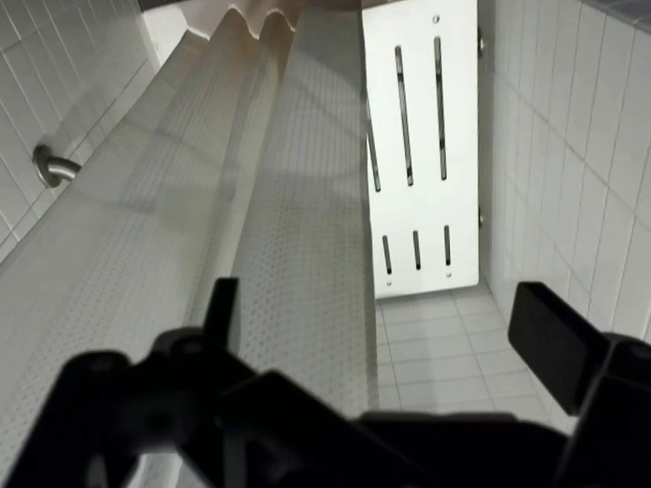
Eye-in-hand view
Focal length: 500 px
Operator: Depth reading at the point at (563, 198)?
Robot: roughly 941 mm
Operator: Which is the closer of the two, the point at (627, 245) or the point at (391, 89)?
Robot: the point at (627, 245)
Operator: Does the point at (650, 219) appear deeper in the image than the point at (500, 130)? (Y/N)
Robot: N
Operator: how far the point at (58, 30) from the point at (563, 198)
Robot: roughly 1093 mm
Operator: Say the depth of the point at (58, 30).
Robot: roughly 1052 mm
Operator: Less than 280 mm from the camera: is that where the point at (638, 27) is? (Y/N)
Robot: N
